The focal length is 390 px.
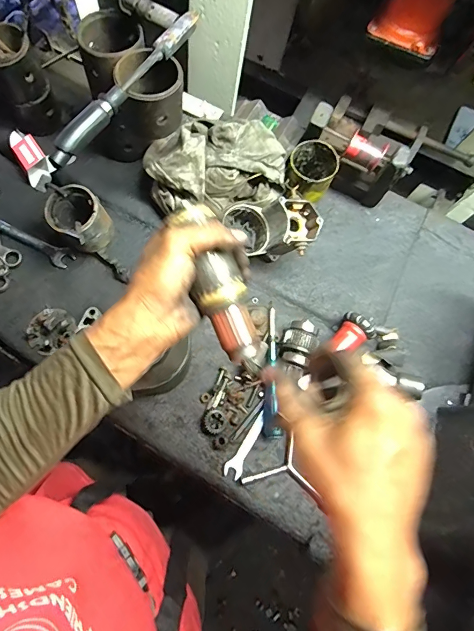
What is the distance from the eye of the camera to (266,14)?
36.73 inches

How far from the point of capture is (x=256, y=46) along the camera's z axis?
1005 mm

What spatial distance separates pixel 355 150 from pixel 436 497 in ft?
1.563

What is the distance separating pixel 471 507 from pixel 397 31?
0.742 metres

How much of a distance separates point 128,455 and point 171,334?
0.736 metres

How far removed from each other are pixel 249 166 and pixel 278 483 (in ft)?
1.473

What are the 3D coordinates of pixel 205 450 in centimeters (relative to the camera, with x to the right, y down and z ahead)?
(-4.8, 18.5, 58.3)

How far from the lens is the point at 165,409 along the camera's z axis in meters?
0.592

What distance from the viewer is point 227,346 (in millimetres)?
348

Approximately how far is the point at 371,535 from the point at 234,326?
0.545 ft

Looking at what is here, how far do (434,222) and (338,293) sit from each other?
23.9cm

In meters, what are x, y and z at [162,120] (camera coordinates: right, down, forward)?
(-0.101, -0.266, 0.491)

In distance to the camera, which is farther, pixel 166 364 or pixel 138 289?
pixel 166 364

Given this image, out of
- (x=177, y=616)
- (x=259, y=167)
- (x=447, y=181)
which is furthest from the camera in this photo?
(x=447, y=181)

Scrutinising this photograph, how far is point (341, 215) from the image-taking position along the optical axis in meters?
0.703

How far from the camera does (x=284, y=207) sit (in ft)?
1.811

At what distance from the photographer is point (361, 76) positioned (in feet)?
3.803

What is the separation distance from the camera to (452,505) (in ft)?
1.585

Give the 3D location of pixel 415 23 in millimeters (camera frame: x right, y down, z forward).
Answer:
(320, -525, 660)

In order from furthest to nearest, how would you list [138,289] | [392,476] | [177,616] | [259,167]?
1. [259,167]
2. [177,616]
3. [138,289]
4. [392,476]

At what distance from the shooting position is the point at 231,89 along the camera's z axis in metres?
0.815

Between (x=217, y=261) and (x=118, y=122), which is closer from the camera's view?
(x=217, y=261)

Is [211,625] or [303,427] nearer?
[303,427]
